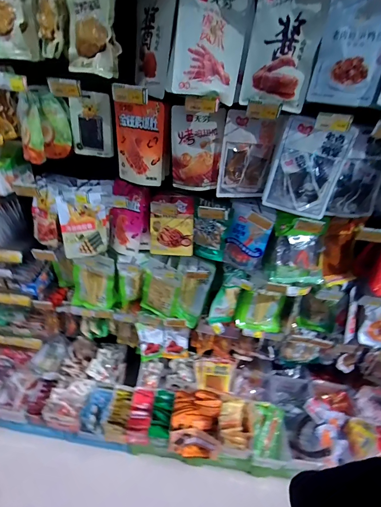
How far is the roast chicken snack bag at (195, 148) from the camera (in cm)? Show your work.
Endpoints: (184, 106), (179, 188)
True size ≈ 26.2 cm
Size in pixels = √((184 − 179)² + (188 − 106)²) = 82 px
Focal length ≈ 270 px
Distance from the camera = focal length × true size / size in pixels = 270 × 26.2 / 82 = 86.3 cm
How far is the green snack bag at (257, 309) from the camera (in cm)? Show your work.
Endpoints: (235, 312), (281, 312)
True size ≈ 18.8 cm
Size in pixels = 281 − 235 = 46 px
Distance from the camera = focal length × true size / size in pixels = 270 × 18.8 / 46 = 110.3 cm
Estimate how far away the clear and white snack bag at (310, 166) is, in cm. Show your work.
Endpoints: (327, 113), (290, 213)
True size ≈ 32.4 cm
Size in pixels = √((327 − 290)² + (213 − 113)²) = 107 px
Distance from the camera = focal length × true size / size in pixels = 270 × 32.4 / 107 = 81.8 cm
